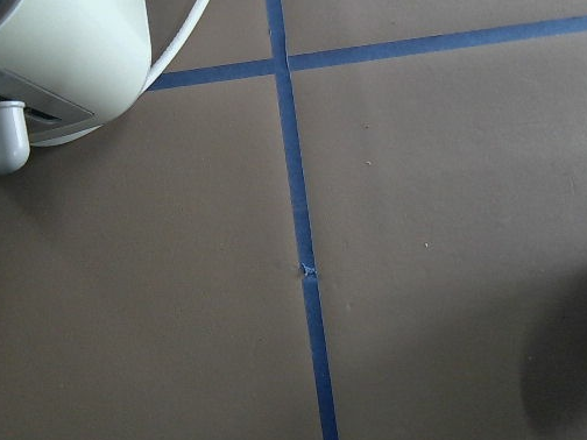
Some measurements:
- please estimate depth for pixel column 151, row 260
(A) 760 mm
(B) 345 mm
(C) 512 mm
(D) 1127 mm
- B
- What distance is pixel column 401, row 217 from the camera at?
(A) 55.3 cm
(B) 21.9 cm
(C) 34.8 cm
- C
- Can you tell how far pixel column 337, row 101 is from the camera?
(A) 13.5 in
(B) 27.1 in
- A
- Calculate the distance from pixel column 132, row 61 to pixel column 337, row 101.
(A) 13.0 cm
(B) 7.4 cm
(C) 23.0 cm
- A
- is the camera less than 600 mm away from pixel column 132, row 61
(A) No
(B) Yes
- B
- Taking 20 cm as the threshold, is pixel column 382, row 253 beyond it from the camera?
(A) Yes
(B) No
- A
